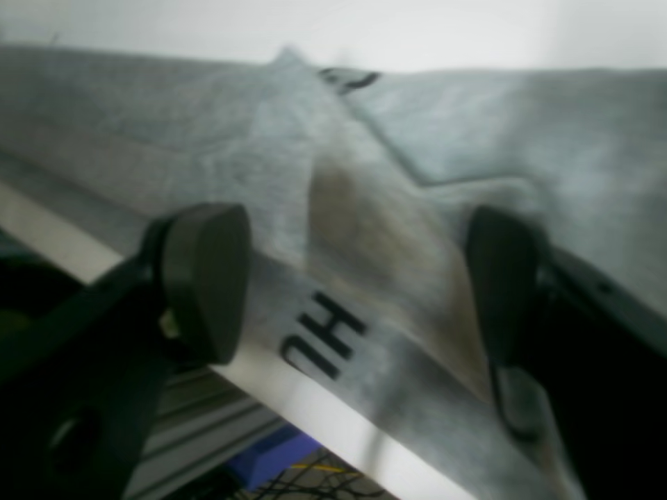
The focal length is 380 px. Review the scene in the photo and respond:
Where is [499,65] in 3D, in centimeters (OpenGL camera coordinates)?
(6.9, 7.7, -15.4)

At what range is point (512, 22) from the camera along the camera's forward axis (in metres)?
0.156

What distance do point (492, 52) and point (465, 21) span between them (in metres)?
0.021

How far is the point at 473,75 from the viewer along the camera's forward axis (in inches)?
5.92

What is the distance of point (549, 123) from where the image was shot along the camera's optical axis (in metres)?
0.124

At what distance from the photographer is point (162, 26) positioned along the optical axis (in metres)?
0.263

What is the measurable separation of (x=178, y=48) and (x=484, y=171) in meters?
0.219

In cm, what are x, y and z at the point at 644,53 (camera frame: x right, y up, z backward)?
(11.2, 7.1, -13.0)

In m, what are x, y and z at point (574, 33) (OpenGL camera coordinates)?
(0.095, 0.086, -0.144)

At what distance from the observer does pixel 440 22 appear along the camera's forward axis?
0.171 m

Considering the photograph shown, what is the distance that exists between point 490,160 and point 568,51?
6.1 cm

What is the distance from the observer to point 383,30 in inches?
7.26

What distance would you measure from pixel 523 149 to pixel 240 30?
0.185 m

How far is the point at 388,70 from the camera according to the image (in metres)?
0.178

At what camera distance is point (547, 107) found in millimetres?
125

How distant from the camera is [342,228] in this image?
0.508ft
